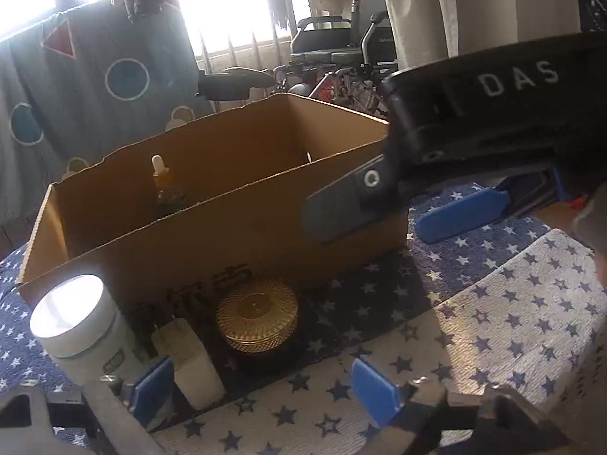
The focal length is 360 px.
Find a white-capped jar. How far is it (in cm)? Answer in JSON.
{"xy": [79, 321], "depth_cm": 18.0}
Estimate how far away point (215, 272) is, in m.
0.261
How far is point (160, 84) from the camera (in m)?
1.578
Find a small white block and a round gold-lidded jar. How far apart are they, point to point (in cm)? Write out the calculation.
Small white block: at (194, 362), depth ≈ 21.5 cm
Round gold-lidded jar: at (258, 321), depth ≈ 23.8 cm
Gap in the image plane ≈ 4.5 cm
Depth gap = 23.8 - 21.5 = 2.3 cm
Straight-line distance = √(gap in the image plane² + depth gap²) = √(4.5² + 2.3²) = 5.1 cm
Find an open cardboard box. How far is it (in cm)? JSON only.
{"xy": [239, 241], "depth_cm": 25.3}
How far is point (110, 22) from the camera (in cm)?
129.0
